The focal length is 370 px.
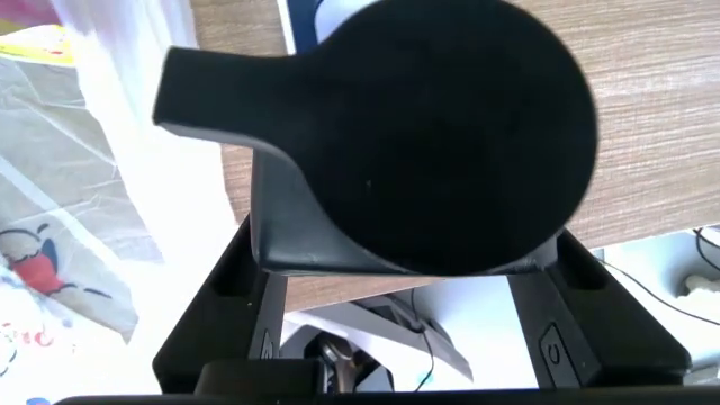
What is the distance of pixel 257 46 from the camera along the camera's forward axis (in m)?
0.214

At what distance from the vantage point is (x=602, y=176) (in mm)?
259

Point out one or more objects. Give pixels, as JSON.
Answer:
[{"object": "bag", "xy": [101, 203]}]

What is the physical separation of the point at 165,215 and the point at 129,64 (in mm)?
83

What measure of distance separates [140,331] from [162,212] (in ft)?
0.376

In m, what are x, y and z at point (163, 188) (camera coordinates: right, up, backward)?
(-0.109, 0.007, -0.207)

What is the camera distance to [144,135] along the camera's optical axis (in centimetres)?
19.2

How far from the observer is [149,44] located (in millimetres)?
182

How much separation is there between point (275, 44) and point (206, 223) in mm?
116

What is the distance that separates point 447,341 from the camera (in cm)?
86.7

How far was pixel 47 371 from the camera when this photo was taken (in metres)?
0.242

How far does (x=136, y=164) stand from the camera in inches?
7.79

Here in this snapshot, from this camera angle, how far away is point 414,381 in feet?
2.656

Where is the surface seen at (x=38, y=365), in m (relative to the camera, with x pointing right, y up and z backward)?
(-0.207, -0.107, -0.238)

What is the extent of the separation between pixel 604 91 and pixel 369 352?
0.686m
